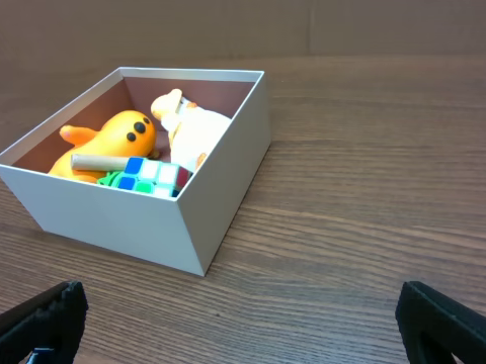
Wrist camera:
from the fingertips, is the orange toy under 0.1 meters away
no
